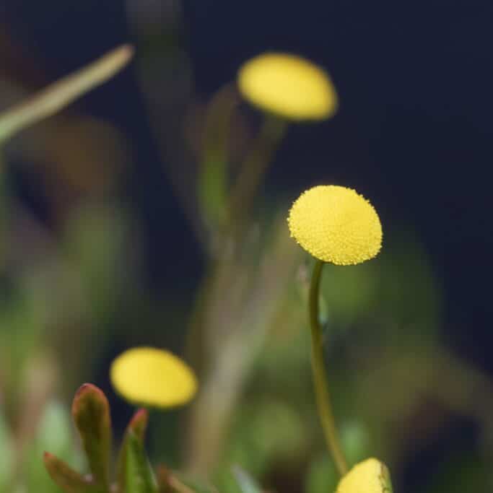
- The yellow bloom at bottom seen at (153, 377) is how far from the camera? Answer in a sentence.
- The camera sees the yellow bloom at bottom seen at (153, 377) at a depth of 16 cm.
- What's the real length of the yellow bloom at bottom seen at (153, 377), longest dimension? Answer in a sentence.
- End to end, the yellow bloom at bottom seen at (153, 377) spans about 1 cm.
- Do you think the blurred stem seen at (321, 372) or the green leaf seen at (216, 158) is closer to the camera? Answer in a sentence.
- In the depth comparison of the blurred stem seen at (321, 372) and the green leaf seen at (216, 158), the closer one is the blurred stem.
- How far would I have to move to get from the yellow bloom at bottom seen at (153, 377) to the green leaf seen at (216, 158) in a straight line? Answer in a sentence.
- Taking depth into account, the yellow bloom at bottom seen at (153, 377) and the green leaf seen at (216, 158) are 3 cm apart.
